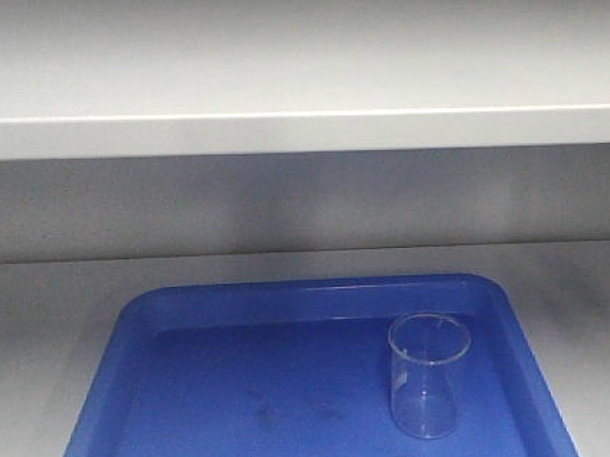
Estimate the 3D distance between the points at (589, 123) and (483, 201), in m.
0.43
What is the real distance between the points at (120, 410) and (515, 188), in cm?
44.1
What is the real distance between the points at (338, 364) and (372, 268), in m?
0.16
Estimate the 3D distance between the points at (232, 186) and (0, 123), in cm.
41.9
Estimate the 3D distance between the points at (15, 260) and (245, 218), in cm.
24.1
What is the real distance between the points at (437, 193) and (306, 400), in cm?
28.7
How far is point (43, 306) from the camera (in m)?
0.66
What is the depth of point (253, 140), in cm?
32.1
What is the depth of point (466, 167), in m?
0.74
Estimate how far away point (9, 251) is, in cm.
73.6
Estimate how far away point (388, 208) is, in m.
0.76
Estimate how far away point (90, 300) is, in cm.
67.4
